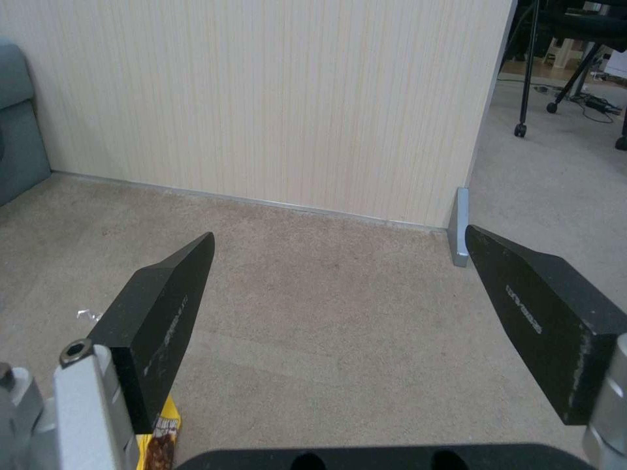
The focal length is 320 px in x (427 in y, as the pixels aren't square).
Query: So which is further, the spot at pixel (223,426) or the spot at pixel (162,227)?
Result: the spot at pixel (162,227)
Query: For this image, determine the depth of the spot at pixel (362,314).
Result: around 68.2 cm
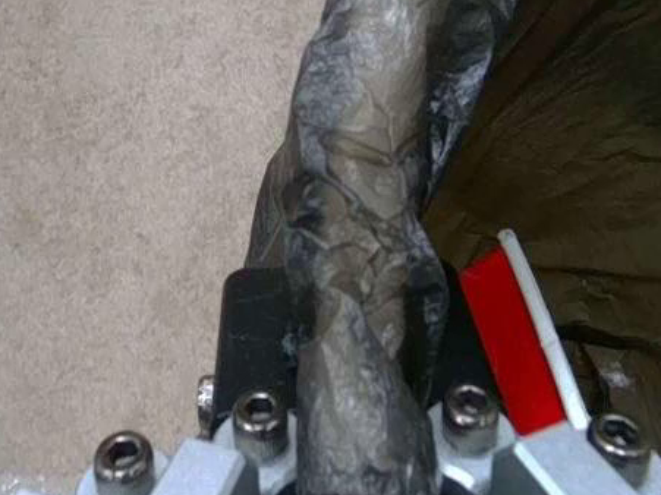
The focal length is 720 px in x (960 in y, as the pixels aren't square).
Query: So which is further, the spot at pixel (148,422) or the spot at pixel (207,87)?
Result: the spot at pixel (207,87)
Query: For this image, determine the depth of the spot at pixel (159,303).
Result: around 49.8 cm
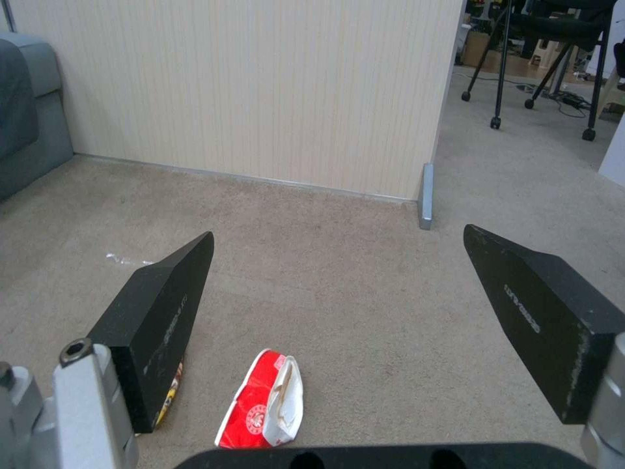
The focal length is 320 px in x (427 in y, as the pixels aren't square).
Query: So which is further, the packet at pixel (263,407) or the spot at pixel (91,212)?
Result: the spot at pixel (91,212)
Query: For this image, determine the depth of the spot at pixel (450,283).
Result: around 81.0 cm
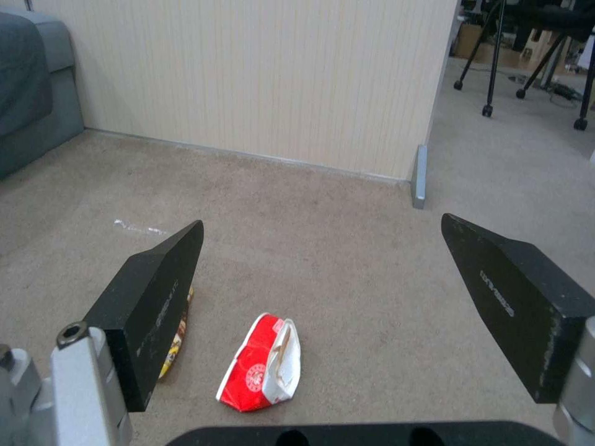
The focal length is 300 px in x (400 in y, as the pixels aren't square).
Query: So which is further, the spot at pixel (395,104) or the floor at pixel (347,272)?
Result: the spot at pixel (395,104)
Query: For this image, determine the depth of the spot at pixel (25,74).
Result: around 83.3 cm
